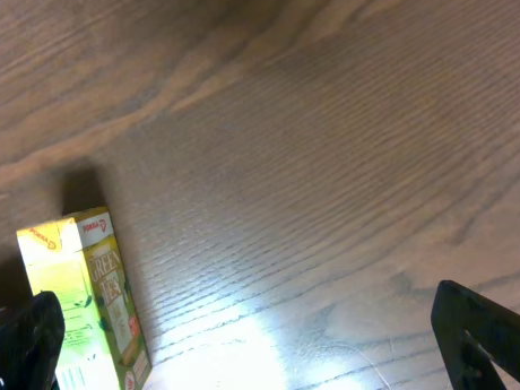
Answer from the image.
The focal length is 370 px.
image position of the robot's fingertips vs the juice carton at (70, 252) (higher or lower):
Lower.
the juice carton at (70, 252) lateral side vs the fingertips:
Left.
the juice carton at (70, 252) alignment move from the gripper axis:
10.3 centimeters left / 5.8 centimeters down.
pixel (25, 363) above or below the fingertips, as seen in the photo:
Below.
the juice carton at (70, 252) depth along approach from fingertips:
11.2 centimeters.
